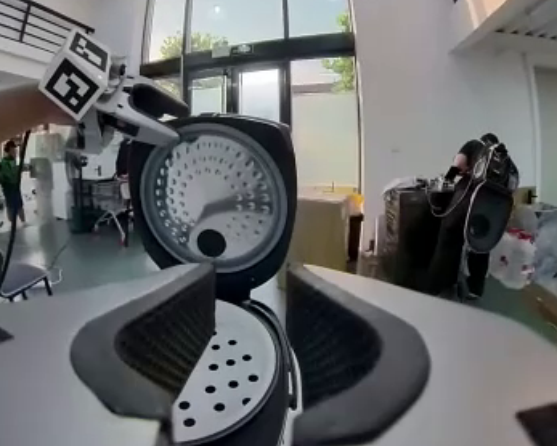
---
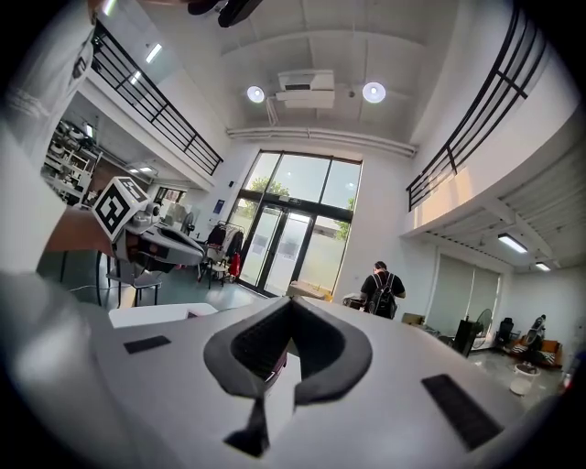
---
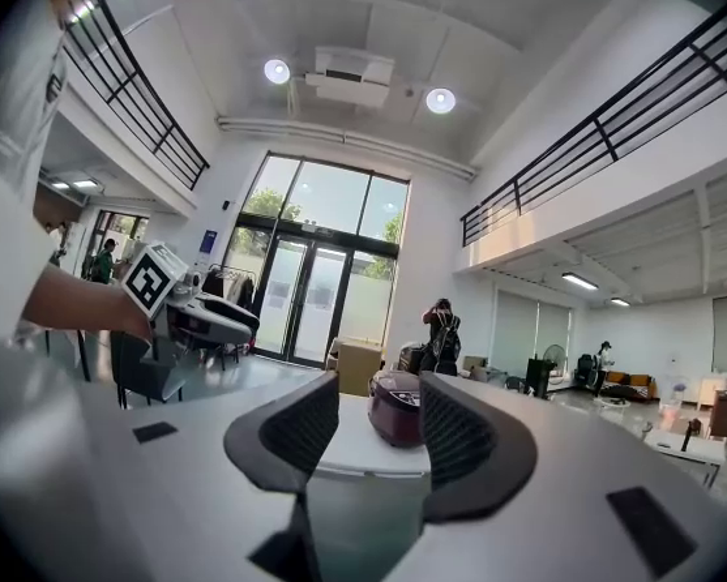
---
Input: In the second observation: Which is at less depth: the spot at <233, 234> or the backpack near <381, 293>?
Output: The backpack near <381, 293> is closest.
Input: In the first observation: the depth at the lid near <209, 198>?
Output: 0.36 m.
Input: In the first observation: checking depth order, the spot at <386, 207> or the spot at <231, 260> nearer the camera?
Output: It's the spot at <231, 260>.
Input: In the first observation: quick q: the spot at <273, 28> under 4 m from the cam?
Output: Yep.
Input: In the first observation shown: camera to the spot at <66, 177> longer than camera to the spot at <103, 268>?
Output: Yep.
